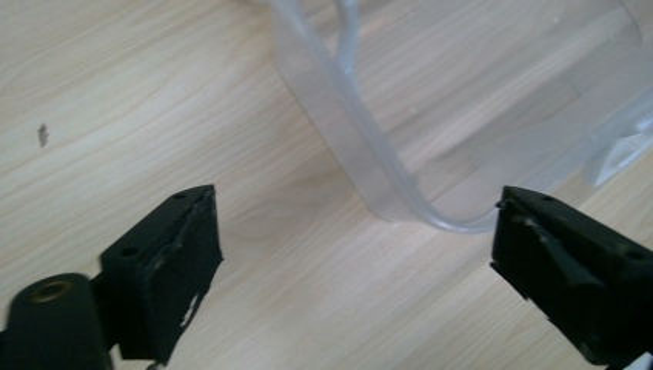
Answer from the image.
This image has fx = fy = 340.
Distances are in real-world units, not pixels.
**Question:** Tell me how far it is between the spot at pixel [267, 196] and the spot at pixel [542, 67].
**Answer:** 26.0 cm.

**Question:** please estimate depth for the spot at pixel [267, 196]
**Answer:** 24.3 cm.

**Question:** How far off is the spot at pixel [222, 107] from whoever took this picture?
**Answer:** 24.6 cm.

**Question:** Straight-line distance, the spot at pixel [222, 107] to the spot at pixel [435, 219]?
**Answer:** 17.1 cm.

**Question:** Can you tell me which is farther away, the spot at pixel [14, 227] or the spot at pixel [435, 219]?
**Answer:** The spot at pixel [14, 227].

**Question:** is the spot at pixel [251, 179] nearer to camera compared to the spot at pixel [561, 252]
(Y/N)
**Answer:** N.

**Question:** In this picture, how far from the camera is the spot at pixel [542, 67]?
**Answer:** 28.8 cm.

